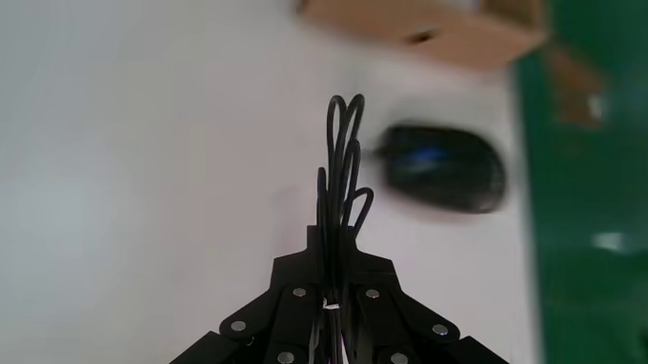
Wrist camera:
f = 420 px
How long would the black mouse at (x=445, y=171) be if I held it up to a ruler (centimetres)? Measured along its longest side, the black mouse at (x=445, y=171) is about 9.2 cm.
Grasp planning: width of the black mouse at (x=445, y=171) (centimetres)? The true width of the black mouse at (x=445, y=171) is 5.4 cm.
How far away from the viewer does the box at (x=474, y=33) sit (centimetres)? The distance between the lens and the box at (x=474, y=33) is 28.9 cm.
